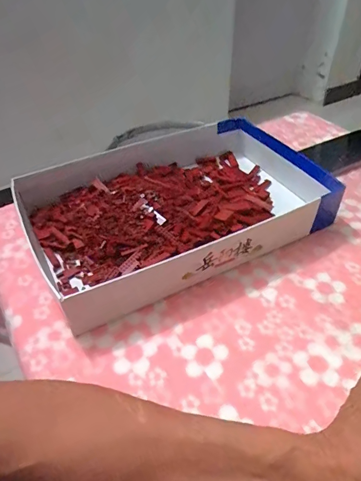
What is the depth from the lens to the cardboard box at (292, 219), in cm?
49.7
